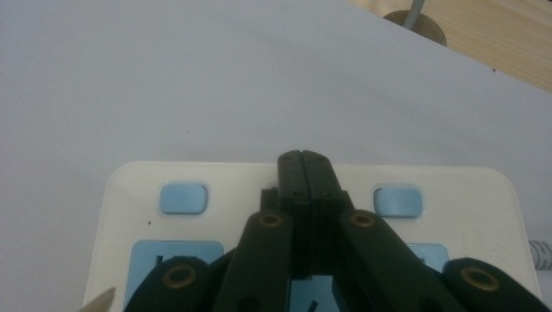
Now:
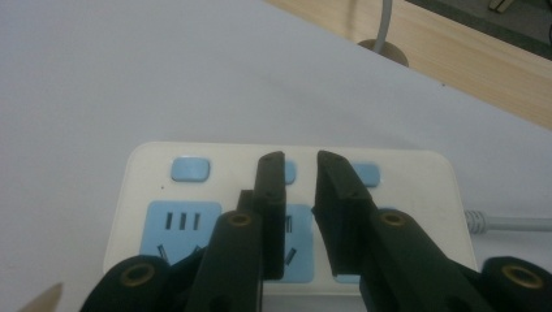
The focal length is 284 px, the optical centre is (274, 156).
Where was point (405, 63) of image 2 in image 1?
[442, 40]
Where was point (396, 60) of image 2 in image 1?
[432, 38]
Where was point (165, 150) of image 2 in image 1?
[152, 172]
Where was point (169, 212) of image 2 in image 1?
[159, 255]
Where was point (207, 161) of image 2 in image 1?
[204, 188]
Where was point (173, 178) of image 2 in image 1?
[163, 210]
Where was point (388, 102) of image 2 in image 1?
[425, 94]
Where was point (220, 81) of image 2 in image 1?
[219, 71]
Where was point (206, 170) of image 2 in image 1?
[203, 200]
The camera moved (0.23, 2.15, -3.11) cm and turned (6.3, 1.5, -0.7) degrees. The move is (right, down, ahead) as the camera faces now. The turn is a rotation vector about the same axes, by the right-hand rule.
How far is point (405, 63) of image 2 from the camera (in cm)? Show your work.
In image 1: (442, 40)
Lens distortion: small
Without the rotation = (442, 40) rotated by (-6.3, -1.5, 0.7) degrees = (427, 78)
Parallax in x = 427 - 405 = 22 px
Pixels from centre = 427 - 274 = 153 px
Depth = (focal length * move right - pixels from centre * move ahead) / parallax = (284 * 0.23 - 153 * (-3.11)) / 22 = (65.32 - (-475.83)) / 22 = 541.15 / 22 = 24.6 cm
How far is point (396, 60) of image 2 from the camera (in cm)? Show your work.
In image 1: (432, 38)
Lens distortion: small
Without the rotation = (432, 38) rotated by (-6.3, -1.5, 0.7) degrees = (418, 76)
Parallax in x = 418 - 396 = 22 px
Pixels from centre = 418 - 274 = 144 px
Depth = (focal length * move right - pixels from centre * move ahead) / parallax = (284 * 0.23 - 144 * (-3.11)) / 22 = (65.32 - (-447.84)) / 22 = 513.16 / 22 = 23.3 cm
